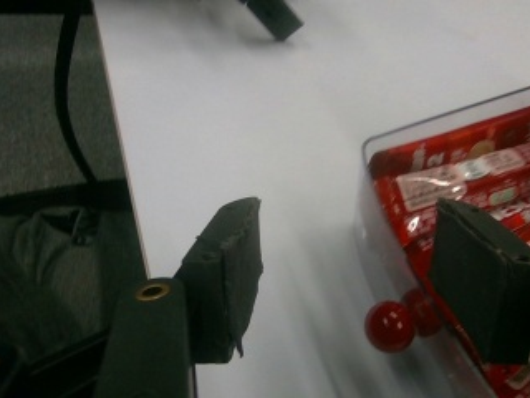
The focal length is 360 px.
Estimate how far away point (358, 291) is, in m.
0.17
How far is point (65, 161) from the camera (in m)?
1.02
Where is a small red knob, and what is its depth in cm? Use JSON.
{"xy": [388, 319], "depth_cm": 12.1}
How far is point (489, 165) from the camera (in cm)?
14.4
